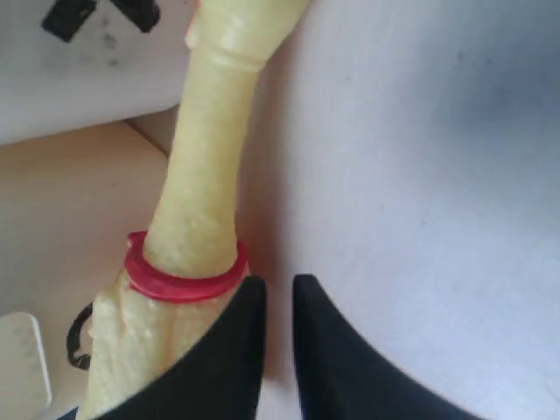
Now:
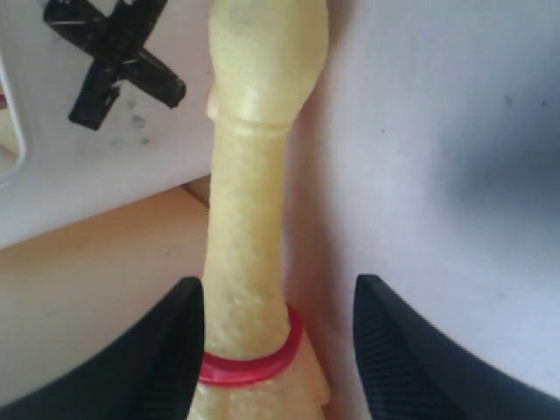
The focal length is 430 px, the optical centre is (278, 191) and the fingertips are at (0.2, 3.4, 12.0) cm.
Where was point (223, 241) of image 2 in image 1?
[186, 166]
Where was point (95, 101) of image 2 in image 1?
[70, 12]
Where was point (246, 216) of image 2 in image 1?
[212, 145]
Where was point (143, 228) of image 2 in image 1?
[92, 158]
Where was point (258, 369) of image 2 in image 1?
[206, 288]
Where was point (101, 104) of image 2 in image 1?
[76, 16]
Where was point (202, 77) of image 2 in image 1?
[178, 6]
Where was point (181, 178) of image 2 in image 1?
[143, 108]
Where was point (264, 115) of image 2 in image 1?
[245, 47]
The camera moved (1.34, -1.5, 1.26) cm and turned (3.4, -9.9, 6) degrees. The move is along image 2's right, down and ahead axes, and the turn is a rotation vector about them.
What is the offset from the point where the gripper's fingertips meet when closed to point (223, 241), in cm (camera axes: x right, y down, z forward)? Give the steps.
In image 1: (186, 166)
Lens distortion: small
Without the rotation = (186, 166) rotated by (-3.4, 9.9, -6) degrees = (261, 198)
Disparity in y = 198 − 241 = -43 px
Pixels from centre = 198 − 191 = 7 px
Depth = (focal length × move down − pixels from centre × move ahead) ÷ disparity = (430 × (-1.5) − 7 × 1.26) ÷ (-43) = (-645 − 8.82) ÷ (-43) = -653.82 ÷ (-43) = 15.2 cm
Right of the camera = (x − centre x) × depth ÷ focal length = (223 − 278) × 15.2 ÷ 430 = -1.9 cm
Down from the camera = (y − centre y) × depth ÷ focal length = (241 − 191) × 15.2 ÷ 430 = 1.8 cm
From the fingertips = (right, down, depth) − fingertips = (-1.9, 1.8, 15.2) − (0.2, 3.4, 12.0) = (-2.1, -1.6, 3.2) cm
Between the fingers? no
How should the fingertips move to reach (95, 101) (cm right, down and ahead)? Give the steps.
In image 1: (70, 12)
Lens distortion: small
Without the rotation = (70, 12) rotated by (-3.4, 9.9, -6) degrees = (144, 69)
Disparity in x = 144 − 95 = 49 px
Pixels from centre = 144 − 278 = -134 px
Depth = (focal length × move right − pixels from centre × move ahead) ÷ disparity = (430 × 1.34 − (-134) × 1.26) ÷ 49 = (576.2 − (-168.84)) ÷ 49 = 745.04 ÷ 49 = 15.2 cm
Right of the camera = (x − centre x) × depth ÷ focal length = (95 − 278) × 15.2 ÷ 430 = -6.5 cm
Down from the camera = (y − centre y) × depth ÷ focal length = (101 − 191) × 15.2 ÷ 430 = -3.2 cm
From the fingertips = (right, down, depth) − fingertips = (-6.5, -3.2, 15.2) − (0.2, 3.4, 12.0) = (-6.7, -6.6, 3.2) cm
Between the fingers? no
